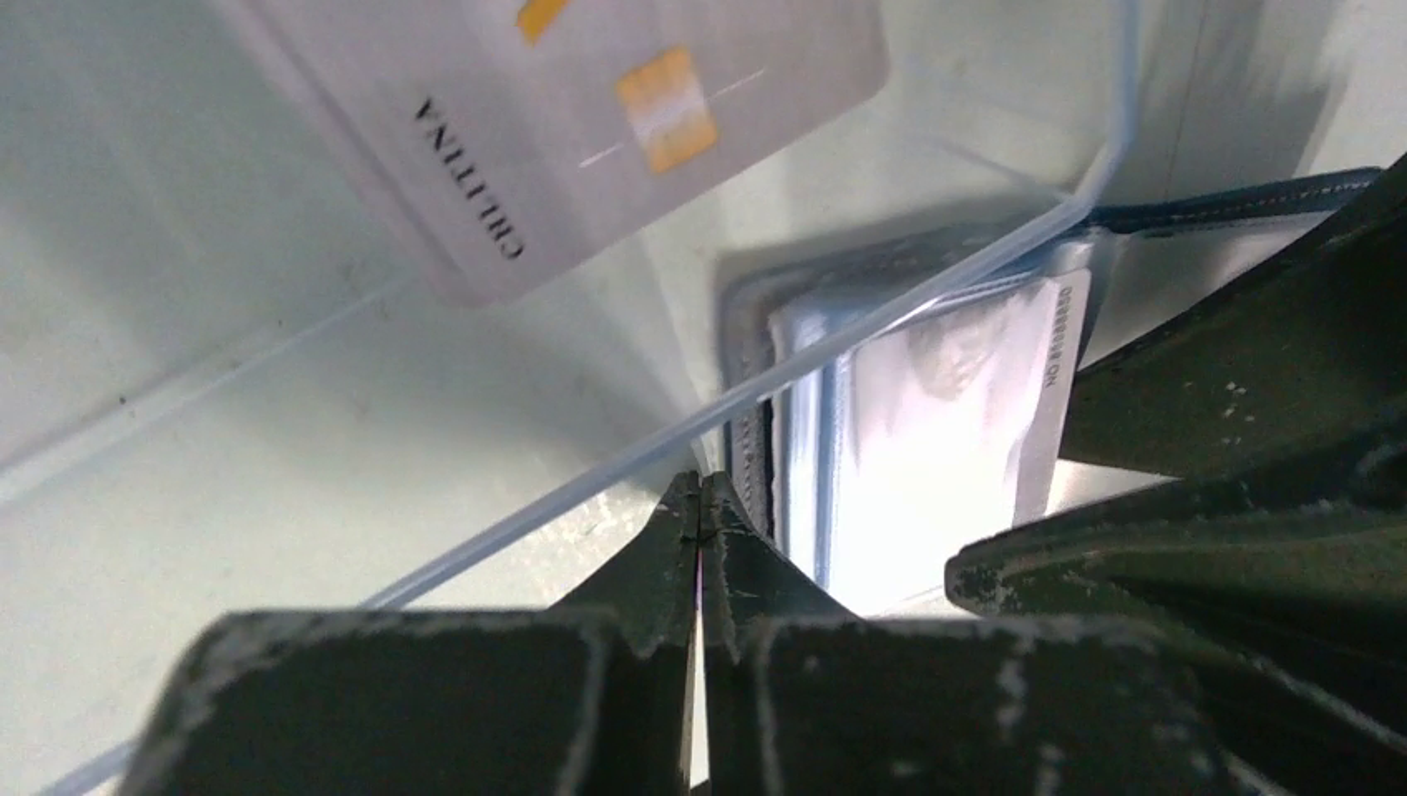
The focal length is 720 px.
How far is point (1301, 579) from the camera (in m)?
0.10
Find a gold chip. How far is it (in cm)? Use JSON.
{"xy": [657, 90], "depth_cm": 7.4}
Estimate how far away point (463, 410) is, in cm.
12.2
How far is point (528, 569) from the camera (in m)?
0.15
